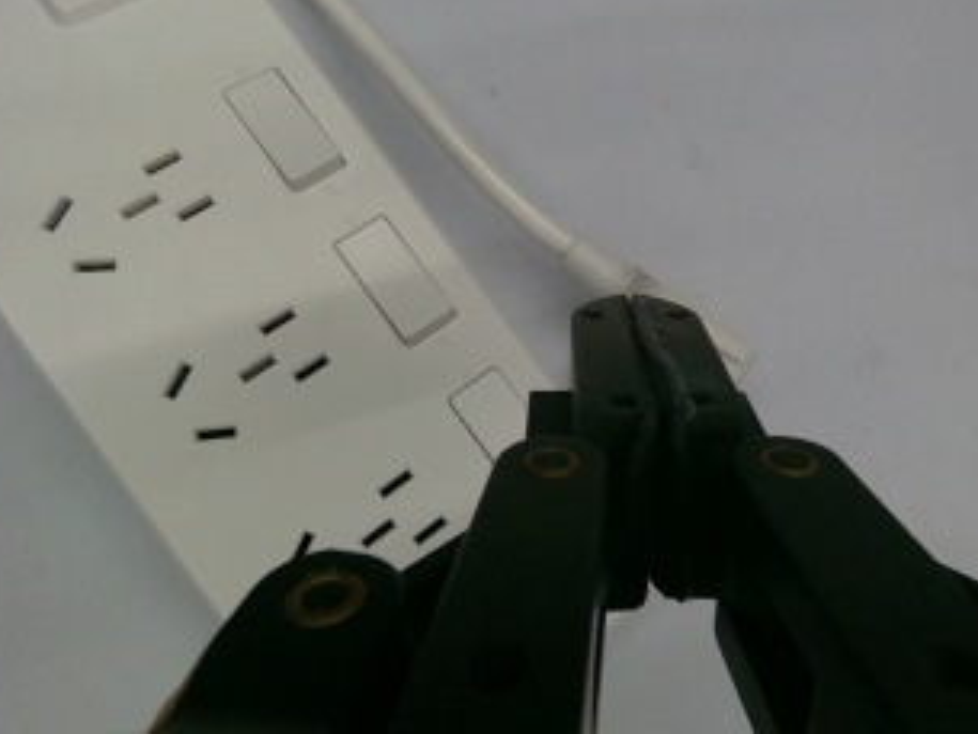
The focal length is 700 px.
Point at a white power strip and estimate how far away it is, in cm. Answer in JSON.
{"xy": [203, 270], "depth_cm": 15.1}
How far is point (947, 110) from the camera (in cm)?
24.3
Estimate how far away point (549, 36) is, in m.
0.211
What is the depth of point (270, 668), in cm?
5.2
